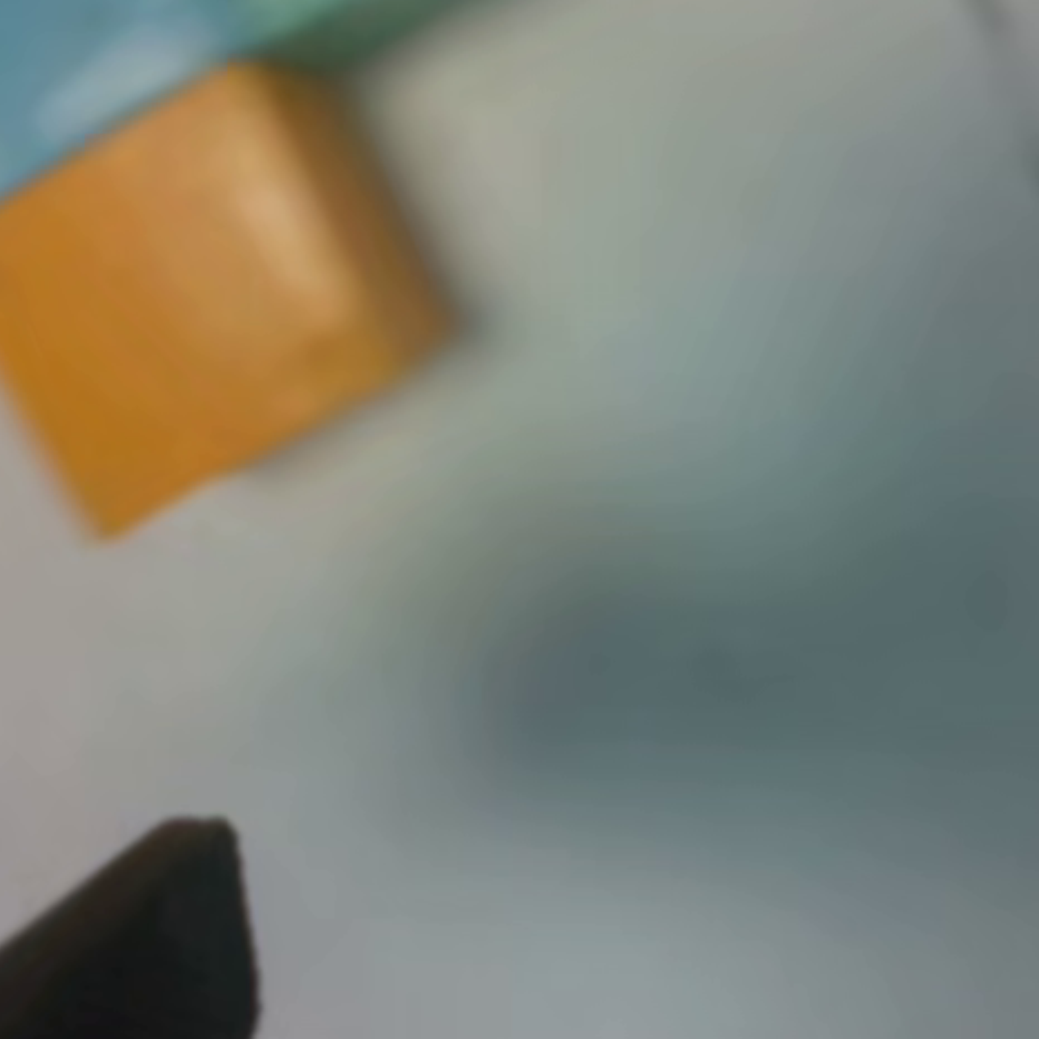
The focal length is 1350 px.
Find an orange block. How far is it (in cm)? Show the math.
Position in the image: (212, 282)
Endpoints: (10, 389), (383, 182)
Apparent size = sqrt((383 - 10)^2 + (389 - 182)^2) = 427 px
Physical size ≈ 5.5 cm
Depth = focal length * physical size / apparent size = 1350 * 5.5 / 427 = 17.4 cm
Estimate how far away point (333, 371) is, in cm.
17.1
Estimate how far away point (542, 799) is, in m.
0.210
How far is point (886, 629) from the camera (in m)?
0.209
